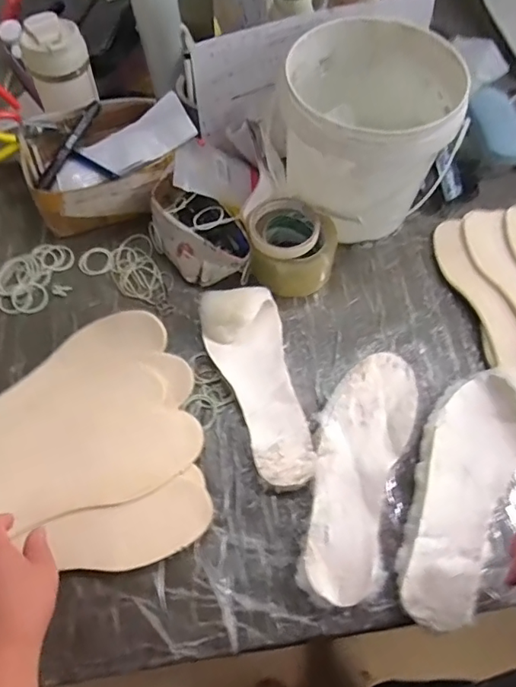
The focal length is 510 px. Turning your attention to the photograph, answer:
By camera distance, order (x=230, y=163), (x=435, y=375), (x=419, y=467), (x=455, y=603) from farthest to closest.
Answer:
(x=230, y=163) > (x=435, y=375) > (x=419, y=467) > (x=455, y=603)

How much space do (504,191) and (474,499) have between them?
0.460 metres

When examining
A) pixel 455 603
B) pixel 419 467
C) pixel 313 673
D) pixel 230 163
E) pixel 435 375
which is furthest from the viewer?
pixel 313 673

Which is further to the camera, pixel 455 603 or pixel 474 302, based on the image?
pixel 474 302

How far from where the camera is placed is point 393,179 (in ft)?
2.079

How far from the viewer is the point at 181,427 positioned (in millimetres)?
569

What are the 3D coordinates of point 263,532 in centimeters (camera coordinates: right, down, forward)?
(0.6, 19.4, 52.8)

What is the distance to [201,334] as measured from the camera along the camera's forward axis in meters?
0.629

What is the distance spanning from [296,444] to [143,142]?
0.435 m

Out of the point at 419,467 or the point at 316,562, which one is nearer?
the point at 316,562

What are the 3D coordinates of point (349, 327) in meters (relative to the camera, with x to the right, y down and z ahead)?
(0.115, -0.020, 0.644)

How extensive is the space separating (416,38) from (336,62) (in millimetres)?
108

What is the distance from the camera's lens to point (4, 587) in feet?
1.247

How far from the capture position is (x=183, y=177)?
64.4 centimetres

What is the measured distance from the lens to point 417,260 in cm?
70.0

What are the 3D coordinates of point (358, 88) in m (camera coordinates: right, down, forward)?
(0.133, -0.339, 0.683)

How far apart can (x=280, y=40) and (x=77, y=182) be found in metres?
0.311

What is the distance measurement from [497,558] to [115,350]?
0.461m

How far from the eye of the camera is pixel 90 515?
0.527 m

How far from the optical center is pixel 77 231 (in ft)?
2.265

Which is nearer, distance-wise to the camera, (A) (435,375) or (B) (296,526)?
(B) (296,526)

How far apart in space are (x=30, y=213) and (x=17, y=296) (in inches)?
5.39

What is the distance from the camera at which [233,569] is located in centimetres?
51.0
